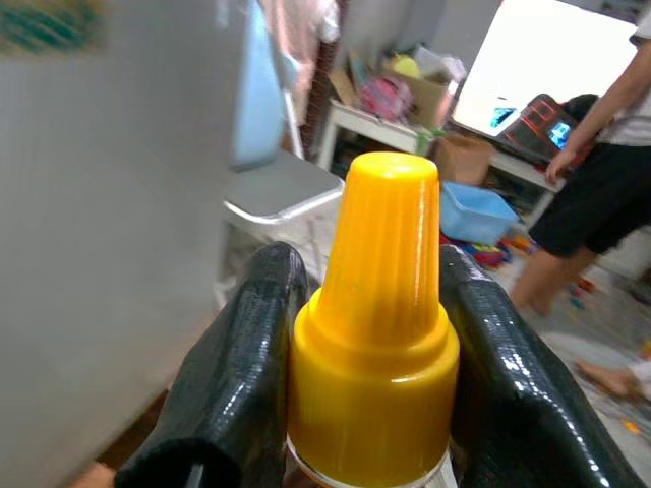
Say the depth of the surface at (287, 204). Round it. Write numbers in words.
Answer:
thirty-seven inches
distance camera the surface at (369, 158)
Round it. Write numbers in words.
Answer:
three inches
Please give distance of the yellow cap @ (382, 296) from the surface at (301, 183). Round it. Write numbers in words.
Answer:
thirty-nine inches
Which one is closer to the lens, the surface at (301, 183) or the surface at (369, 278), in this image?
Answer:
the surface at (369, 278)
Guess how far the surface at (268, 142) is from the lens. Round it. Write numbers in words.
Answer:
forty-one inches
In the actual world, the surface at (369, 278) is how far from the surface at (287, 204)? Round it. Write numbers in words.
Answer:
thirty-five inches
